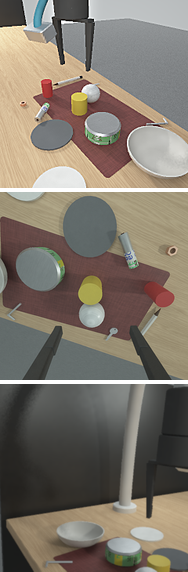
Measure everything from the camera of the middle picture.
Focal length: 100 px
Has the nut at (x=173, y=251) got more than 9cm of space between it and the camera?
yes

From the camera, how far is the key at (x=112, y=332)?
It's about 28.1cm away.

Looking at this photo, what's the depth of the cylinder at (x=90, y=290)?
About 18.7cm from the camera.

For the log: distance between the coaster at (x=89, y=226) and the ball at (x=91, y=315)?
About 16.5cm.

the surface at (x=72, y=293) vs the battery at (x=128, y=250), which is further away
The more distant is the surface at (x=72, y=293).

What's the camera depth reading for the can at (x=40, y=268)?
Looks like 19.0cm.

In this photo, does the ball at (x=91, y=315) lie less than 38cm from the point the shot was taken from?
yes

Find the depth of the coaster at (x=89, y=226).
I'd say 18.8cm.

